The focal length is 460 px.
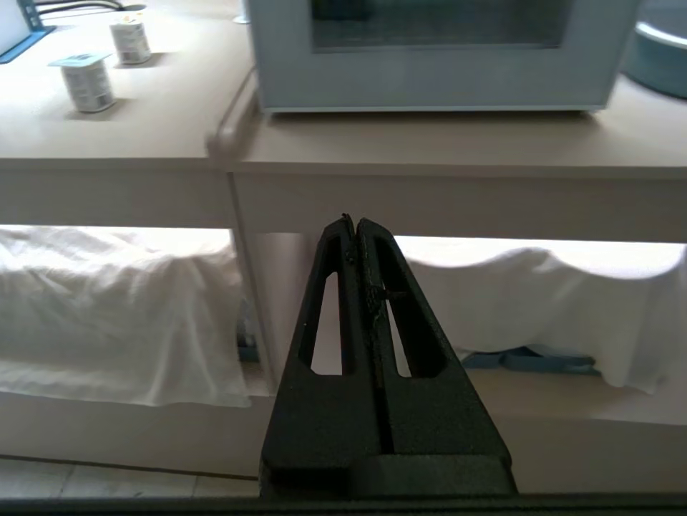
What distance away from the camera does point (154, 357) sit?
0.837m

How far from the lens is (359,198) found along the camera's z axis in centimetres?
50.9

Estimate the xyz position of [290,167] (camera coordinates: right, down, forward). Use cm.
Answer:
(-5.7, -9.5, 48.6)

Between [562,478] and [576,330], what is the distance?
0.394 m

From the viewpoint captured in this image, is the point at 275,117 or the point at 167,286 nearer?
the point at 275,117

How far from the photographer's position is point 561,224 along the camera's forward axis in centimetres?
52.0

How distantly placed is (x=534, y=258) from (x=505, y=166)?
308mm

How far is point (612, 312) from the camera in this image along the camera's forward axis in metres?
0.730

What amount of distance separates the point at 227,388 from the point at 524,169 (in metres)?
0.623

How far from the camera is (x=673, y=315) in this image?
76.8 centimetres

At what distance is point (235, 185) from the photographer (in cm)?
51.3

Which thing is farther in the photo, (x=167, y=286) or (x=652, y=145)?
(x=167, y=286)

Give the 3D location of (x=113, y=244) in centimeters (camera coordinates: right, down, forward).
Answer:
(-43.4, -2.5, 85.2)

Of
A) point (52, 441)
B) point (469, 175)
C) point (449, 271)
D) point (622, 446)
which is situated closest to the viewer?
point (469, 175)

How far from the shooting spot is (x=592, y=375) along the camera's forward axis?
2.832 ft

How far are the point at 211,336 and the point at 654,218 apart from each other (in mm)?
666

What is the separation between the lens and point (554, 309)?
0.751 m

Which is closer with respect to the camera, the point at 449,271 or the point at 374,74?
the point at 374,74

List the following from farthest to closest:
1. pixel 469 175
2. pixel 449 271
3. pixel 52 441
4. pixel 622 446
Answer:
pixel 52 441
pixel 622 446
pixel 449 271
pixel 469 175

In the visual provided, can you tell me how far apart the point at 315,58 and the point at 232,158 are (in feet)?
0.450

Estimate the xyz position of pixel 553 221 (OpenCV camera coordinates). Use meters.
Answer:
(0.226, -0.040, 0.516)

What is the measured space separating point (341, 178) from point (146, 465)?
3.176 feet

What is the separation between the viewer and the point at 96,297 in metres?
0.818
